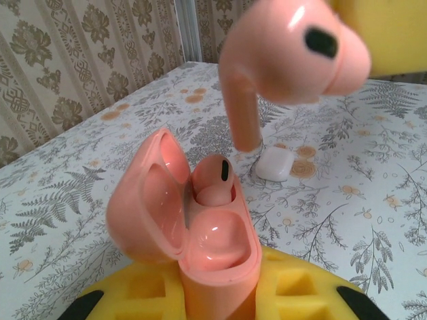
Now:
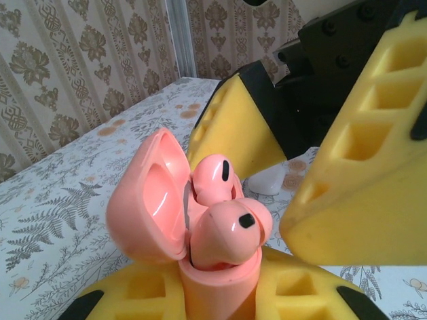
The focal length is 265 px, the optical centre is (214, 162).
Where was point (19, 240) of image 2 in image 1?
[22, 223]
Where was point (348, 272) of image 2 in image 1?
[359, 260]
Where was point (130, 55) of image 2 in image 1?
[134, 37]
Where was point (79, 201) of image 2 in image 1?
[83, 185]
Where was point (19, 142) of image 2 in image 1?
[21, 125]
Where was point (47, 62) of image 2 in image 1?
[49, 42]
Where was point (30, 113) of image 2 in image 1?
[32, 96]
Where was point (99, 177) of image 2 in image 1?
[103, 162]
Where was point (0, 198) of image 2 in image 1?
[3, 181]
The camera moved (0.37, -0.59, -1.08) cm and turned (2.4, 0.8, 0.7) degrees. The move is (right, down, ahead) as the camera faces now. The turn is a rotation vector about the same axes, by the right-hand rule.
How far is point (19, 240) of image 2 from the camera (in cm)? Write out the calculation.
Same point in image 1: (22, 223)
Lens distortion: small
Without the rotation = (22, 223) rotated by (-2.4, -0.8, -0.7) degrees = (15, 238)
Shift in x = 15 - 19 = -4 px, too small to triangulate
Estimated depth ≈ 34.4 cm
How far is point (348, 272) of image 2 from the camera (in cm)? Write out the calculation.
Same point in image 1: (359, 260)
Lens distortion: small
Without the rotation = (359, 260) rotated by (-2.4, -0.8, -0.7) degrees = (358, 270)
Shift in x = 358 - 348 = 10 px
Pixels from centre = 358 - 214 = 144 px
Depth = (focal length × move right - pixels from centre × move ahead) / shift = (265 × 0.37 - 144 × (-1.08)) / 10 = (98.05 - (-155.52)) / 10 = 253.57 / 10 = 25.4 cm
